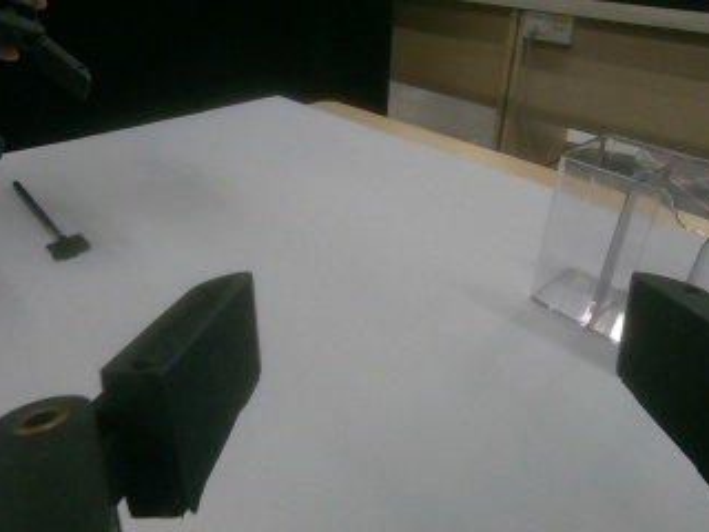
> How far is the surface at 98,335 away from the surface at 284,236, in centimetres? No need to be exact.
15cm
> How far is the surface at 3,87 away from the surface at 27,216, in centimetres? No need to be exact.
52cm
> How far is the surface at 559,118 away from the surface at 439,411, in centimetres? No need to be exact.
159cm
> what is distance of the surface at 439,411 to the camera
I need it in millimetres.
243mm
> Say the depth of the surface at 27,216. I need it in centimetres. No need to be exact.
42cm
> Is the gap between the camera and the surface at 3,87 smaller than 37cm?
no
